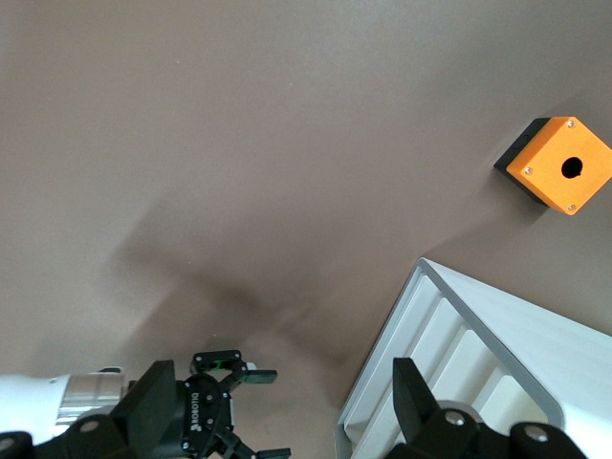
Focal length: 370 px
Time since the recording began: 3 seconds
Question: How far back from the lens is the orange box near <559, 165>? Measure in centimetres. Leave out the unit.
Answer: 37.5

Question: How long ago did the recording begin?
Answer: The recording began 3 seconds ago.

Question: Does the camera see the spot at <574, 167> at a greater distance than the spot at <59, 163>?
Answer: No.

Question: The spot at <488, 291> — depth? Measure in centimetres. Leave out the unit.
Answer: 43.4

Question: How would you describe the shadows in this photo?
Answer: Soft and blurry.

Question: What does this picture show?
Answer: A robot's gripper and part of its arm are seen over a plain grey-brown surface, along with an orange and black box and a white ribbed object.

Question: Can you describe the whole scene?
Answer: A plain grey-brown surface fills most of the view, with soft shadows across it. An orange box with a black base and a round dark hole sits at the upper right, and a white ribbed object with a grey rim is at the lower right. Black robot parts come in along the bottom edge, with a white and silver arm section at the lower left.

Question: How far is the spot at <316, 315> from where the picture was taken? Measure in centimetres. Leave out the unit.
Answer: 50.0

